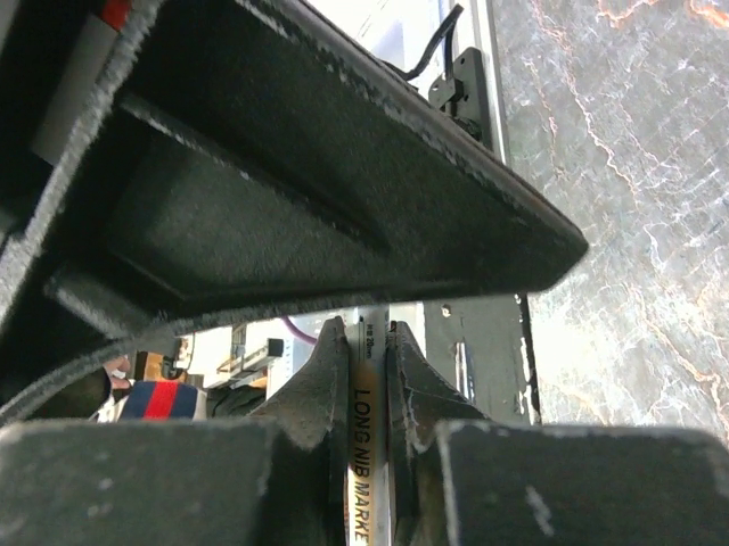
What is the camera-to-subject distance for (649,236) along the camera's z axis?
26.9cm

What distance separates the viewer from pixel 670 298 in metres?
0.254

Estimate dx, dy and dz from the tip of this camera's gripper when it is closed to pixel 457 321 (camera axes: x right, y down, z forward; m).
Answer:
(0.074, 0.022, 0.253)

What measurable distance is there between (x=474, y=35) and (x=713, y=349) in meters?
0.332

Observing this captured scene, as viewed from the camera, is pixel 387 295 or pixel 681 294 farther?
pixel 681 294

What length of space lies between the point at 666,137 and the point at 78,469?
0.313 m

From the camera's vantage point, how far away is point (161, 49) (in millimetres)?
69

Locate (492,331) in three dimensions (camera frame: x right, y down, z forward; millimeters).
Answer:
(97, 44, 368)

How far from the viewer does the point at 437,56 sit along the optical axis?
0.475 meters

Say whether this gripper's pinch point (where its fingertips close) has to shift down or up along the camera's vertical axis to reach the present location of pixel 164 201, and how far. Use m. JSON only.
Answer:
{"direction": "up", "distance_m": 0.030}

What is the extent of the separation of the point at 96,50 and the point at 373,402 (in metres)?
0.072

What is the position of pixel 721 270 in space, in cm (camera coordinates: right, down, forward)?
(17.4, -0.1, 23.3)

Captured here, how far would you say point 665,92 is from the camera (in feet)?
0.890

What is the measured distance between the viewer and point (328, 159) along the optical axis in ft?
0.266

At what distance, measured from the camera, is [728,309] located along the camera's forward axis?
0.748ft

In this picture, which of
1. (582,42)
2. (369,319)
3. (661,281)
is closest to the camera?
(369,319)

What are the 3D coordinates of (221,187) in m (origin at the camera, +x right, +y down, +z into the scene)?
(-0.024, -0.015, 0.084)

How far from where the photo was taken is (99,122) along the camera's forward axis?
0.231ft

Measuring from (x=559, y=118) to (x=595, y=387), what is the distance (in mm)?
184

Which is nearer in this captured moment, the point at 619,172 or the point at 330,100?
the point at 330,100

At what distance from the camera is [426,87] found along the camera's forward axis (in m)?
0.496

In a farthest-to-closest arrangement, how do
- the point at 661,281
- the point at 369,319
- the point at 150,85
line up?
1. the point at 661,281
2. the point at 369,319
3. the point at 150,85

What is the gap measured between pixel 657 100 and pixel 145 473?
0.324 m

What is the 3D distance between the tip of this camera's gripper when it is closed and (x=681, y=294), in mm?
189

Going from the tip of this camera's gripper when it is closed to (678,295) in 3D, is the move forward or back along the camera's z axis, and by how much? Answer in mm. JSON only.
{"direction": "forward", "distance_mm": 100}

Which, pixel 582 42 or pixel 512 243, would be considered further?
pixel 582 42

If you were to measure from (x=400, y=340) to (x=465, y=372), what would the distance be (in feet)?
0.915
